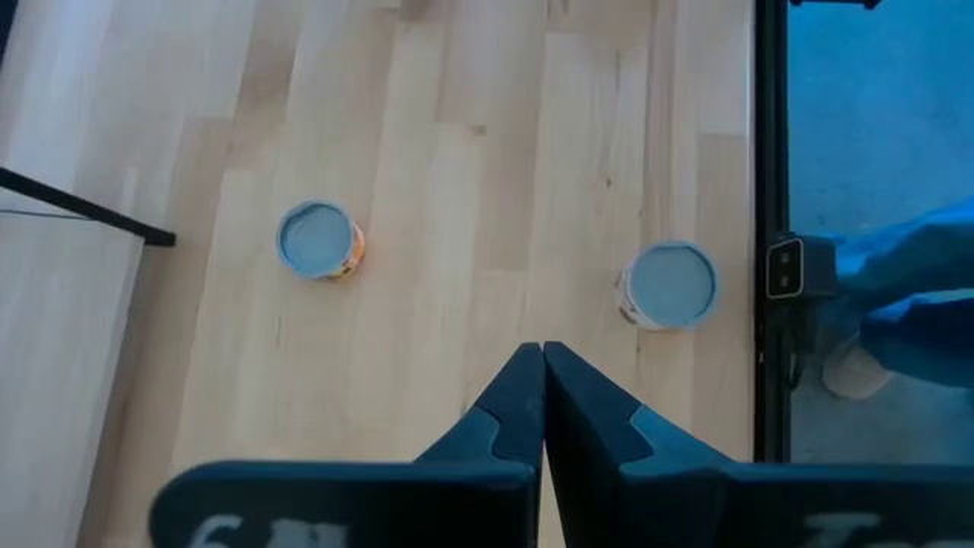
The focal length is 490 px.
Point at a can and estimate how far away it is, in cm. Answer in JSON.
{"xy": [320, 233], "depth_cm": 40.4}
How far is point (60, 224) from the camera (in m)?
0.397
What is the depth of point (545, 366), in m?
0.092
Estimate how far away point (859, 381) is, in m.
1.098
